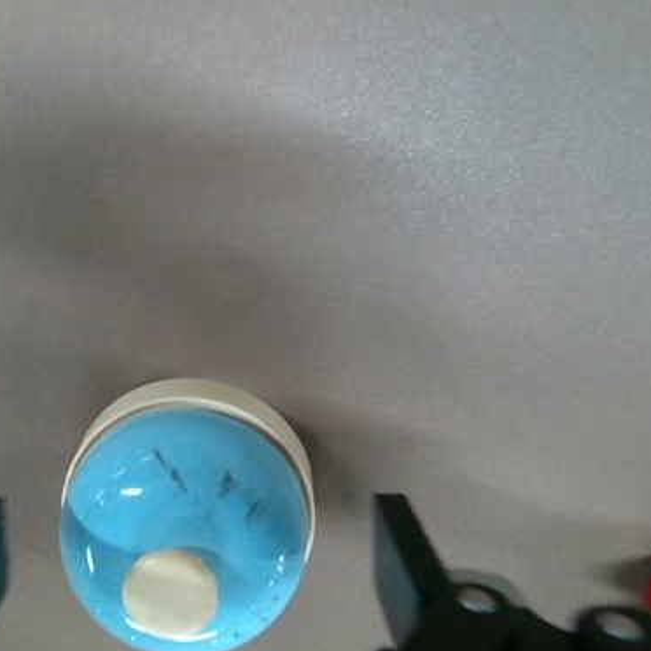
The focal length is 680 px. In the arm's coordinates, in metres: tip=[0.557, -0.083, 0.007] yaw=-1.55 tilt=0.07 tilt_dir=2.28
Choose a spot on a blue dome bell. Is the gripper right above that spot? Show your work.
Blue dome bell: pixel (189, 524)
Spot straight below the gripper: (188, 513)
Gap right in the picture ≈ 0.003 m
Gap up in the picture ≈ 0.011 m
Picture right, in the arm's axes = (cos(yaw), sin(yaw)) = (cos(-1.55), sin(-1.55)) = (0.021, -1.000)
Picture up, in the arm's axes = (-sin(yaw), cos(yaw)) = (1.000, 0.021)
Move = gap right × picture right + gap up × picture up = 0.003 × (0.021, -1.000) + 0.011 × (1.000, 0.021) = (0.011, -0.003) m
Target = tip + move = (0.557, -0.083) + (0.011, -0.003) = (0.568, -0.086) m
Length of the move = √(0.011² + (-0.003)²) = 0.011 m
Lined up (within 0.02 m)? 0.011 < 0.02, so yes
